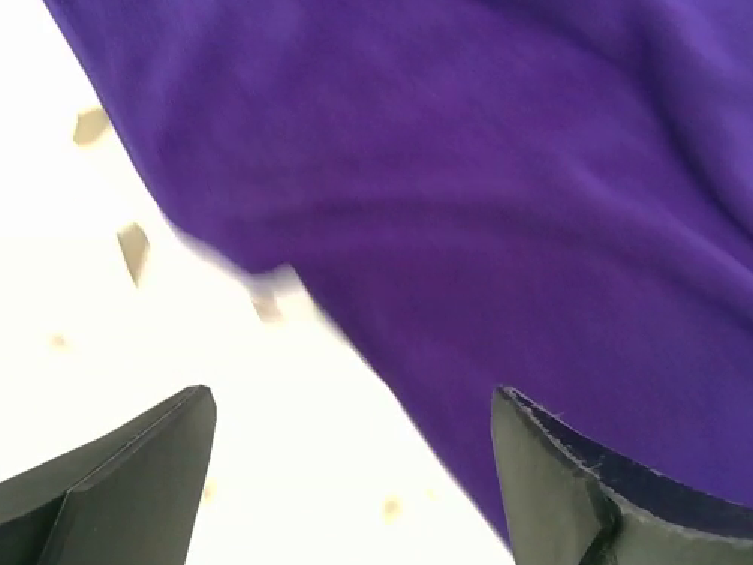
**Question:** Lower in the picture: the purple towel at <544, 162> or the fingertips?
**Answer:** the fingertips

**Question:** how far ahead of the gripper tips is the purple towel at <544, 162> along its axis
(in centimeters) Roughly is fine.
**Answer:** 11 centimeters

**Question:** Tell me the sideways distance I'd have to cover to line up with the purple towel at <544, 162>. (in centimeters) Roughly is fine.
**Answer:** 7 centimeters to the right

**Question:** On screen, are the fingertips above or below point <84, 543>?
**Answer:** above

